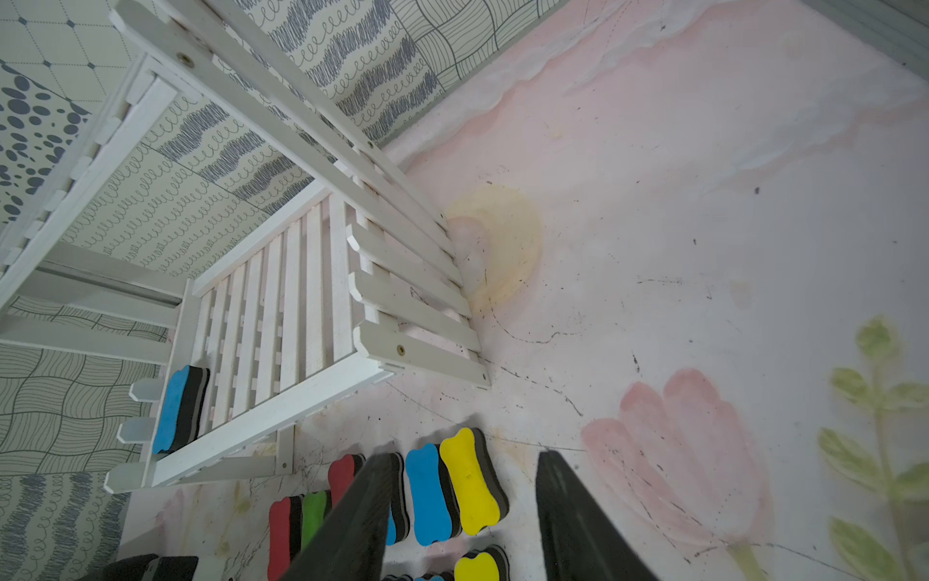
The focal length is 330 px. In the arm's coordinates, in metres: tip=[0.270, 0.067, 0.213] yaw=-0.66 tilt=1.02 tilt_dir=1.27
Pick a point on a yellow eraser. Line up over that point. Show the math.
Yellow eraser: at (482, 503)
Going straight down, the gripper lands at: (591, 464)
Error right in the picture ≈ -0.084 m
Error up in the picture ≈ -0.027 m
Picture right, in the arm's axes = (cos(yaw), sin(yaw)) = (cos(-0.66), sin(-0.66)) = (0.790, -0.613)
Picture up, in the arm's axes = (-sin(yaw), cos(yaw)) = (0.613, 0.790)
Move = error right * picture right + error up * picture up = -0.084 * (0.790, -0.613) + (-0.027) * (0.613, 0.790) = (-0.083, 0.030) m
New position = tip + move = (0.270, 0.067) + (-0.083, 0.030) = (0.187, 0.097) m
Distance to move = sqrt((-0.083)^2 + 0.030^2) = 0.088 m
Lined up to begin with (within 0.02 m)? 0.088 >= 0.02, so no
